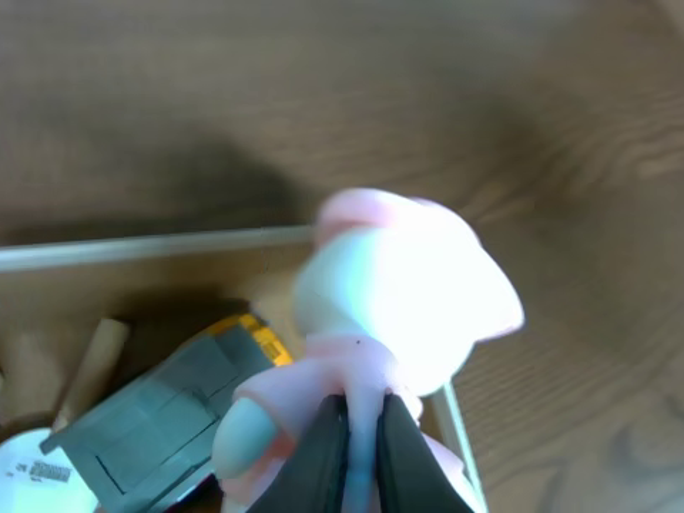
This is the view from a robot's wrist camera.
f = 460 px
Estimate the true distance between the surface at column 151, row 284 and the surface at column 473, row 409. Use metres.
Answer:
Somewhere around 0.212m.
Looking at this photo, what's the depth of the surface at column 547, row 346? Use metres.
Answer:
0.338m from the camera.
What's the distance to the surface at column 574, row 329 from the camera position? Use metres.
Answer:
The surface at column 574, row 329 sits about 0.353m away.
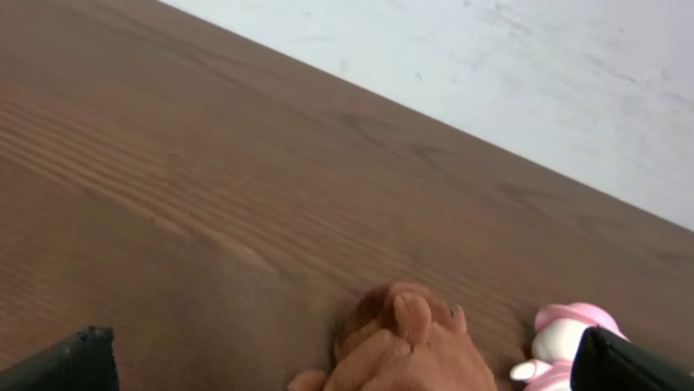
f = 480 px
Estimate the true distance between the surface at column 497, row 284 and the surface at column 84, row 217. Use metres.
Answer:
Somewhere around 0.309m.
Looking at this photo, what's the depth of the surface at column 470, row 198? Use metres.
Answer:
0.488m from the camera.
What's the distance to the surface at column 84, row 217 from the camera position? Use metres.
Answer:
The surface at column 84, row 217 sits about 0.292m away.
